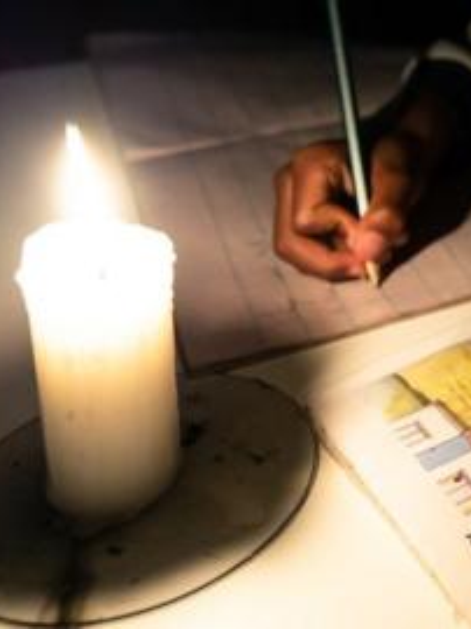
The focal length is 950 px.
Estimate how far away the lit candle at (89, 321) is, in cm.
39.4
